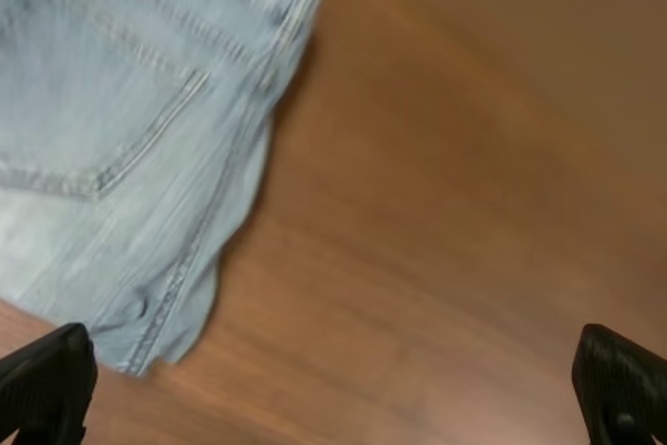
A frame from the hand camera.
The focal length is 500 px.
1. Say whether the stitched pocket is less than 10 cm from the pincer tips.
Nope.
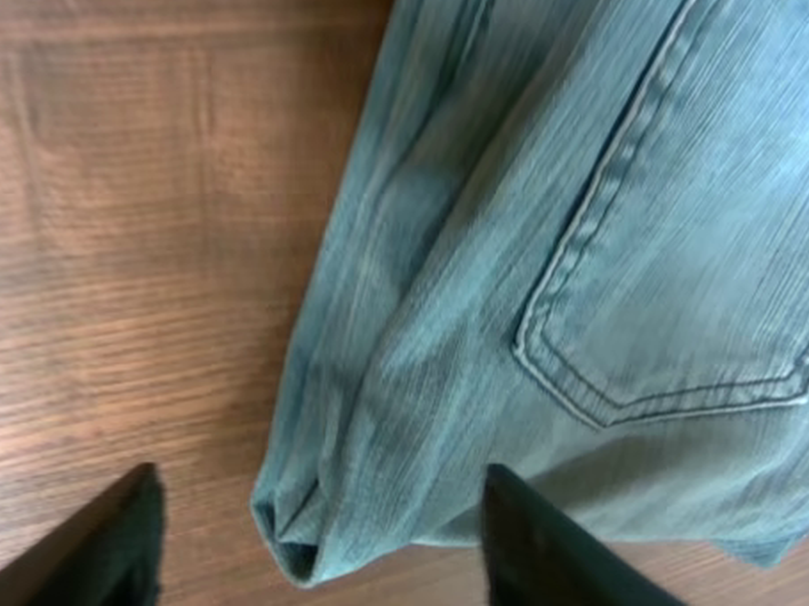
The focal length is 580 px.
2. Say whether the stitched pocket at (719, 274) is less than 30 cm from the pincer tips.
Yep.
